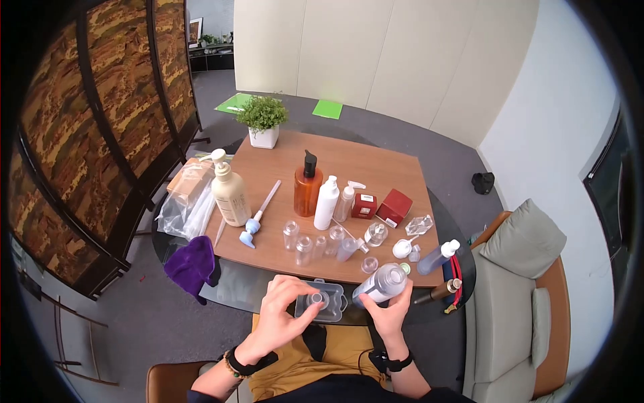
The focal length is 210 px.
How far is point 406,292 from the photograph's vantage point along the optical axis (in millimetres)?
357

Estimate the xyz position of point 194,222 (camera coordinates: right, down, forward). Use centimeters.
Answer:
(-35.4, 6.0, 48.9)

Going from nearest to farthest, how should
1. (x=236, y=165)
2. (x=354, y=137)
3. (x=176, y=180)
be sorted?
1. (x=176, y=180)
2. (x=236, y=165)
3. (x=354, y=137)

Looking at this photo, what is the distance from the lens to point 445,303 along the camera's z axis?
1.573 ft

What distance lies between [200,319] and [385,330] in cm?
96.1

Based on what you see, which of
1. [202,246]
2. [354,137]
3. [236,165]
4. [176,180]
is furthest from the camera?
[354,137]

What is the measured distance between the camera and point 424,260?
500 mm

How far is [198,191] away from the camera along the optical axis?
21.64 inches

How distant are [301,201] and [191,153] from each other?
1539 mm

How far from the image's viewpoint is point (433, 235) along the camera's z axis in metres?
0.601

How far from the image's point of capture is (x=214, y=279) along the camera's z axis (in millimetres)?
441

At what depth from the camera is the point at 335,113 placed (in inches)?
94.32

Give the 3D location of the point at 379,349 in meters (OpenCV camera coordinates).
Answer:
(0.136, 0.349, 0.376)

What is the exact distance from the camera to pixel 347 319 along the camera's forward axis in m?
0.505

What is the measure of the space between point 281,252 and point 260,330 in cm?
23.5

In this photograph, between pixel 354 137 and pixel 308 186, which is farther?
pixel 354 137

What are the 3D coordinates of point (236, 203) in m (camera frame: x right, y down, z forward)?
(-0.195, 0.006, 0.442)

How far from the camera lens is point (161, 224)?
45.6 cm

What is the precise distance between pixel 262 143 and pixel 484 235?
1.277 metres

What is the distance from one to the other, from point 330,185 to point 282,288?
235mm

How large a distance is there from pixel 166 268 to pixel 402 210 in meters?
0.697

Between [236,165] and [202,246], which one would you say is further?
[236,165]
